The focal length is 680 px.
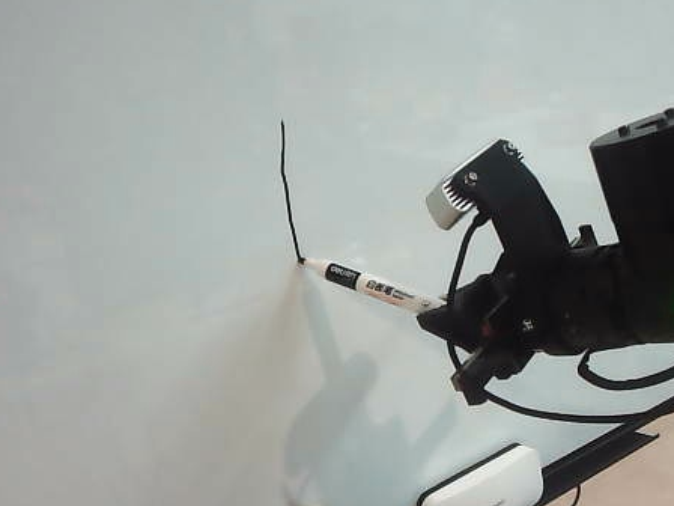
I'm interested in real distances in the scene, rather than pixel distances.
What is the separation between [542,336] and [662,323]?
72 mm

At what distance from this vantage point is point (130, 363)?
50.0cm

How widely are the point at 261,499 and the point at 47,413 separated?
18.0cm

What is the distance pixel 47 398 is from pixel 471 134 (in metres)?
0.378

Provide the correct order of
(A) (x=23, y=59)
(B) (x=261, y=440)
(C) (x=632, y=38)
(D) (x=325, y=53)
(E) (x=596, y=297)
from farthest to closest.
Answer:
(C) (x=632, y=38) → (B) (x=261, y=440) → (D) (x=325, y=53) → (A) (x=23, y=59) → (E) (x=596, y=297)

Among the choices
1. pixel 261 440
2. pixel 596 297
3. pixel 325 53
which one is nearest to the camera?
pixel 596 297

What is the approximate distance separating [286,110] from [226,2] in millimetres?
81

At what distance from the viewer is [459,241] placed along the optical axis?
59.1cm

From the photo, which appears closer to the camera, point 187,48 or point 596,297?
point 596,297

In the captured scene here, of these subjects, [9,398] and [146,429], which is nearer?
[9,398]

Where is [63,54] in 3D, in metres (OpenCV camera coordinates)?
(-0.167, -0.122, 0.447)

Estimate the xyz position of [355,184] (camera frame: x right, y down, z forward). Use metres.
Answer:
(0.015, -0.054, 0.541)

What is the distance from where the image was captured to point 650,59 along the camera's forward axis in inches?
25.08

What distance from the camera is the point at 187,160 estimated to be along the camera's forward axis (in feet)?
1.600

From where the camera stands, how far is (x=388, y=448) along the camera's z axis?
1.981 ft

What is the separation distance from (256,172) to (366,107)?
100 millimetres

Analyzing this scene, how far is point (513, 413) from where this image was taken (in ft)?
2.154

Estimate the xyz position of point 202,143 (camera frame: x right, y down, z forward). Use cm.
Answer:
(-9.3, -7.6, 49.0)

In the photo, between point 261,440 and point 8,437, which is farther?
point 261,440

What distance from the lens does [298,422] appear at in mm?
562

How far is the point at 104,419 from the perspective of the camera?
1.644 feet

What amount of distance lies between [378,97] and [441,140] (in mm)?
68

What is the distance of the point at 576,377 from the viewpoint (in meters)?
0.683
